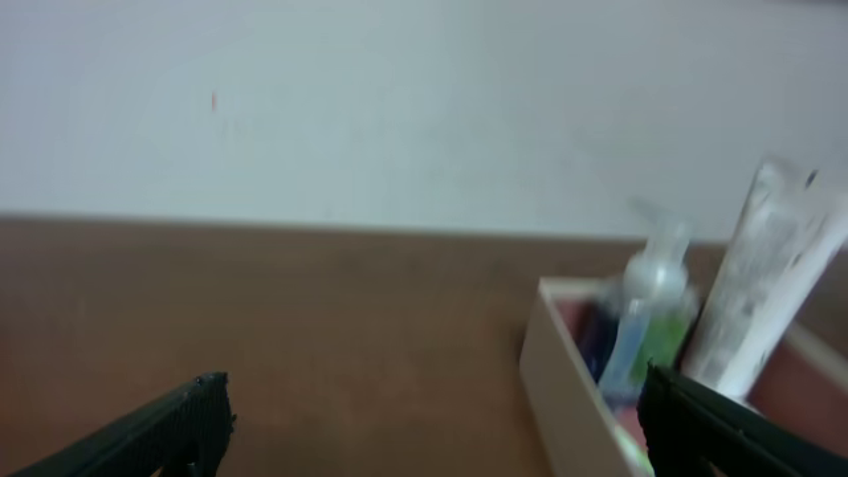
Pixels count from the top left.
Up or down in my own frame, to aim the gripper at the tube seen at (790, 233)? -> Down
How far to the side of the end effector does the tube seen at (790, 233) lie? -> 24 centimeters right
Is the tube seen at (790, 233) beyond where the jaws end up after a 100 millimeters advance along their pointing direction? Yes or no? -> Yes
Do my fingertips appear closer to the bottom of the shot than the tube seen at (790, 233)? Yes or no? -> Yes
